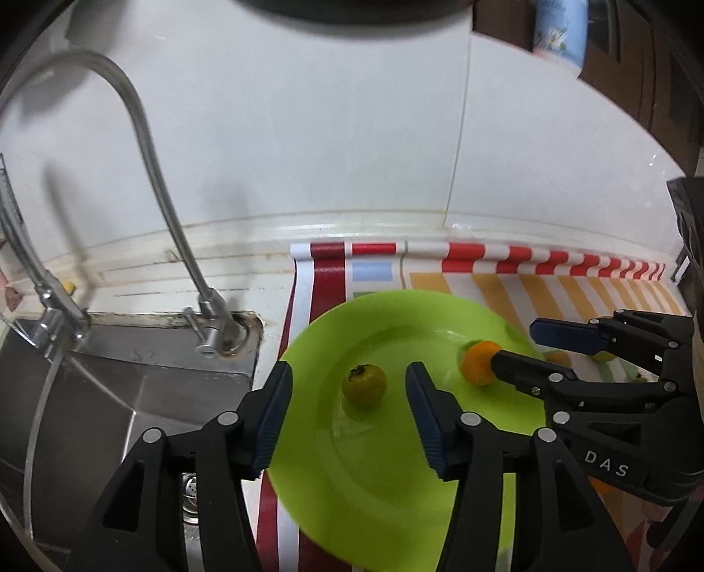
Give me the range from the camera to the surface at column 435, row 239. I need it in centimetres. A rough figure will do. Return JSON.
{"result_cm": 25}
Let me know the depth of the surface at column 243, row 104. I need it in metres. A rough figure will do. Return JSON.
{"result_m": 0.17}
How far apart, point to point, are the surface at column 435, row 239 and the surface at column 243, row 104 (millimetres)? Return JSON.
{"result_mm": 215}
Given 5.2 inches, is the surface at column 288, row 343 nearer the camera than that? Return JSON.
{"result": false}
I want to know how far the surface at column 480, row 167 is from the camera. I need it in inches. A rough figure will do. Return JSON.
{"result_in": 8}
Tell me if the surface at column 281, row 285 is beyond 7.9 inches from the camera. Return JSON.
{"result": true}
